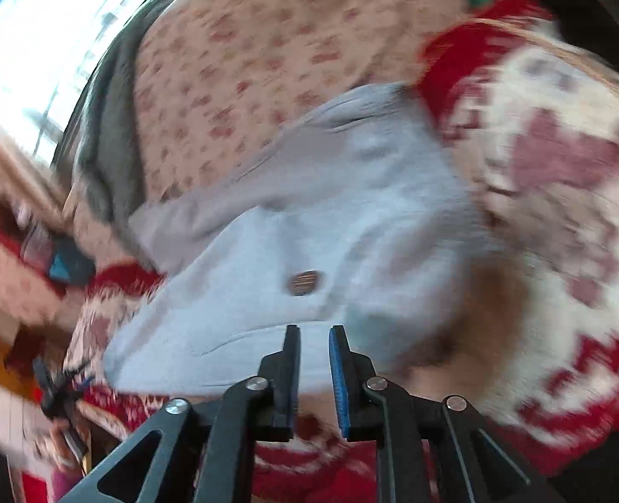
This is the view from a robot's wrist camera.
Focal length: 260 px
The scene depth at pixel 205,288 is 0.339 m.
The scene depth at pixel 325,42 is 0.371 m.
The scene depth at pixel 173,84 is 0.438 m.
